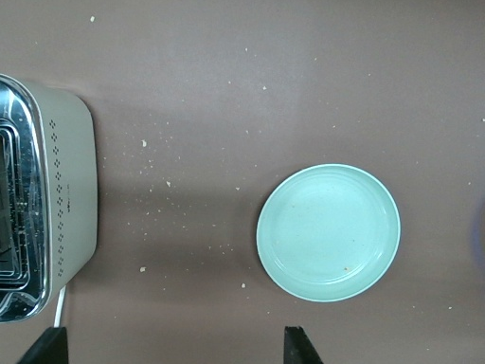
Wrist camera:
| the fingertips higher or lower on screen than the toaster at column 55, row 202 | Lower |
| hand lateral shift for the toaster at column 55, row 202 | Left by 137 mm |
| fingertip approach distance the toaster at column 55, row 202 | 211 mm |
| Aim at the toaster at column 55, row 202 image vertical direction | Up |
